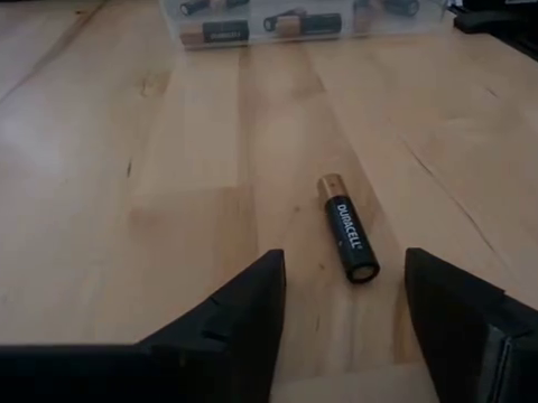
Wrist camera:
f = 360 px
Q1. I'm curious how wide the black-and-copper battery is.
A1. About 1.0 cm.

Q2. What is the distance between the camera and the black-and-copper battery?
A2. I'd estimate 11.2 cm.

